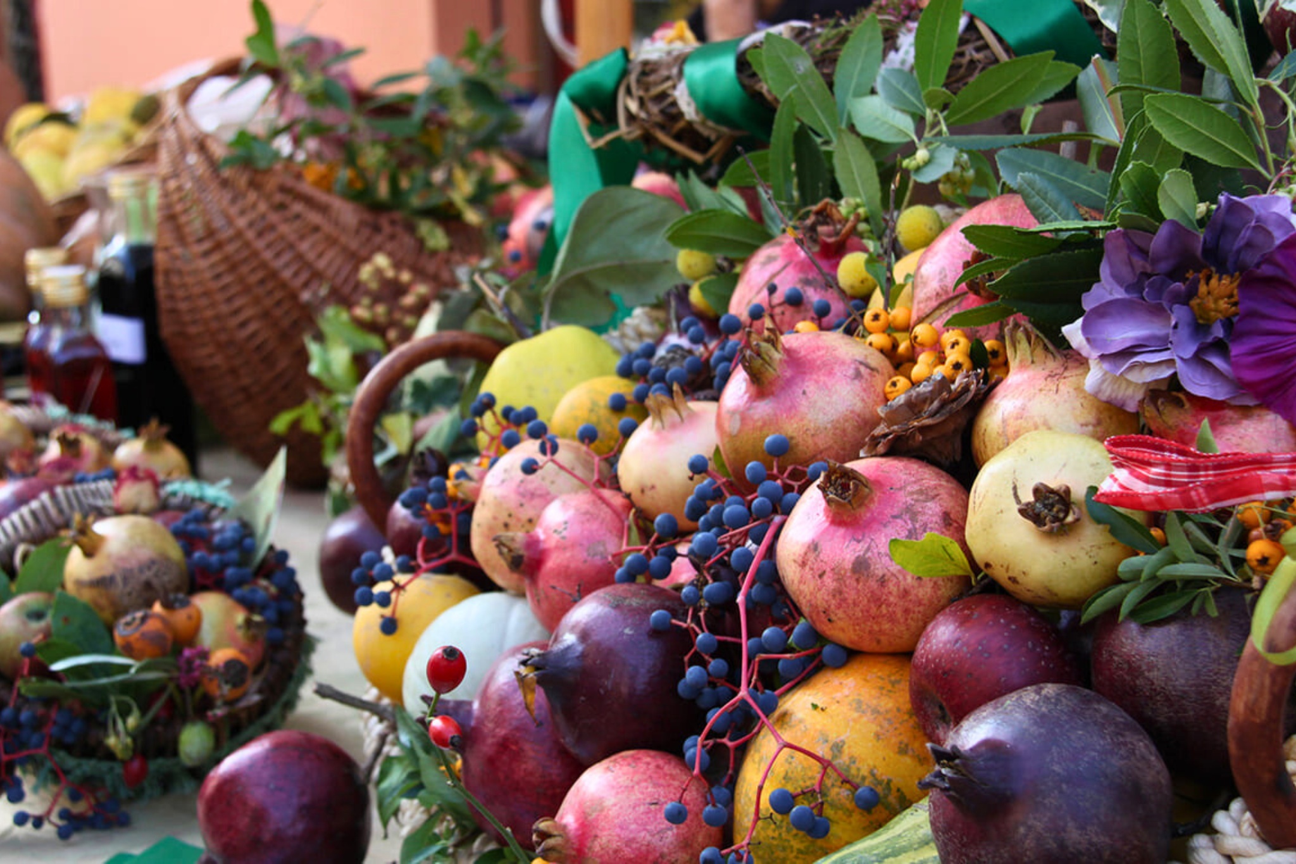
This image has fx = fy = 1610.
the dark bottle located at (140, 316) max extent = 0.27 meters
width (the wicker basket located at (261, 280)) = 0.35 meters
closer to viewer the white pumpkin located at (473, 638) vs the dark bottle located at (140, 316) = The white pumpkin
